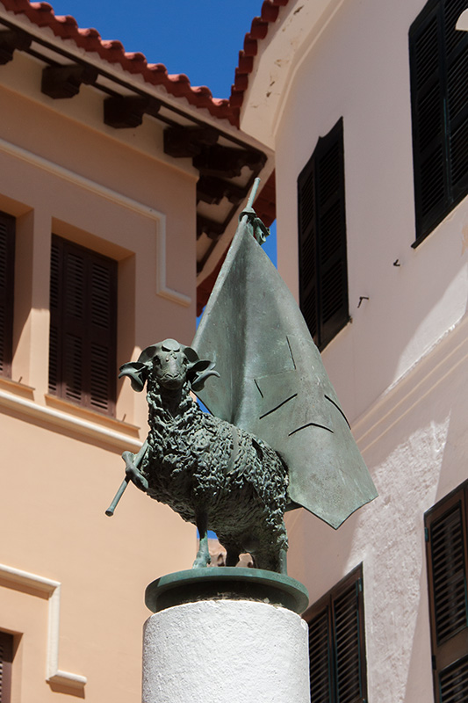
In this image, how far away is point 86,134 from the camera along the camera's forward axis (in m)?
19.0

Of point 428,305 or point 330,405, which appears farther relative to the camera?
point 428,305

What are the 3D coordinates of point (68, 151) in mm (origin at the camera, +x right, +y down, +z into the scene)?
(-1400, -1694, 18704)

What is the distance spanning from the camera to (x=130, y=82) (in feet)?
59.6

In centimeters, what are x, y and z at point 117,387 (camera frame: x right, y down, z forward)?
(-95, 30, 1803)

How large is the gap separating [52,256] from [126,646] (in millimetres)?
3625

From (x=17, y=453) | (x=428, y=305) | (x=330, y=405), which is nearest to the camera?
(x=330, y=405)

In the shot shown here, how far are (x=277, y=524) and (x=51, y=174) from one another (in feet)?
31.4

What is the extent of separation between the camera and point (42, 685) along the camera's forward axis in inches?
607

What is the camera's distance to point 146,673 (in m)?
8.44

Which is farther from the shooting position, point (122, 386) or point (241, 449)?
point (122, 386)

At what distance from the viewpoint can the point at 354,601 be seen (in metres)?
13.7

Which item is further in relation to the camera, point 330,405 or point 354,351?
point 354,351

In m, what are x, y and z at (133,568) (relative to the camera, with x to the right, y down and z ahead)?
(-0.76, 1.64, 16.64)

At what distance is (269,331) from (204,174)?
9976 mm

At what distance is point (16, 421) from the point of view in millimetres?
16579

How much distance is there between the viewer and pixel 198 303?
870 inches

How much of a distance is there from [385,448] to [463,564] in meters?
1.95

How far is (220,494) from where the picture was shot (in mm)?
8799

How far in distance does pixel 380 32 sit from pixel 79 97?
405cm

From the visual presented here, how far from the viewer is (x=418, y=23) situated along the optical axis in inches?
583

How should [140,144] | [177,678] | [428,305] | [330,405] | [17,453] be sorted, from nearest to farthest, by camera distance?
[177,678], [330,405], [428,305], [17,453], [140,144]

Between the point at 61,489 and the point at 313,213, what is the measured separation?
111 inches
